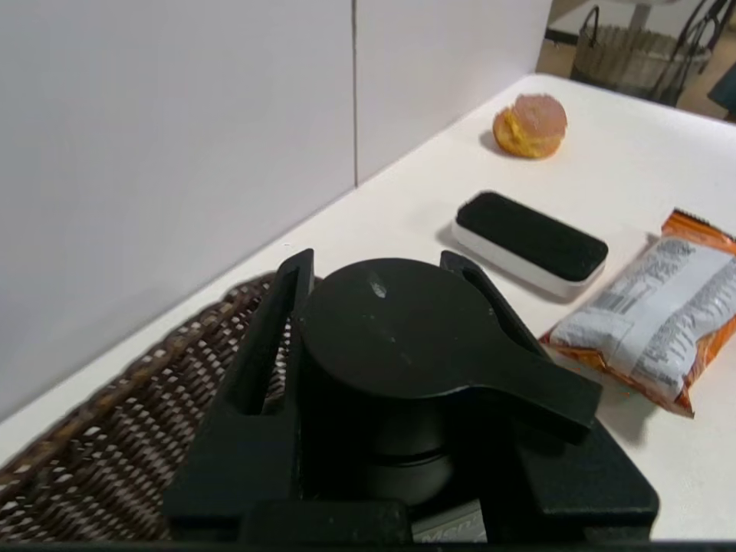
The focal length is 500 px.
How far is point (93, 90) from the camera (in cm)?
29.3
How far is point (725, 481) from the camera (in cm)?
30.6
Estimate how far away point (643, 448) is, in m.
0.320
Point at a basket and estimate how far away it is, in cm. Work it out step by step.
Position in the image: (636, 62)
Edge pixels: (578, 36), (706, 63)
Apparent size = √((706 − 578)² + (63 − 36)²) = 131 px
True size ≈ 30.7 cm
Depth = focal length × true size ÷ apparent size = 500 × 30.7 ÷ 131 = 117.2 cm
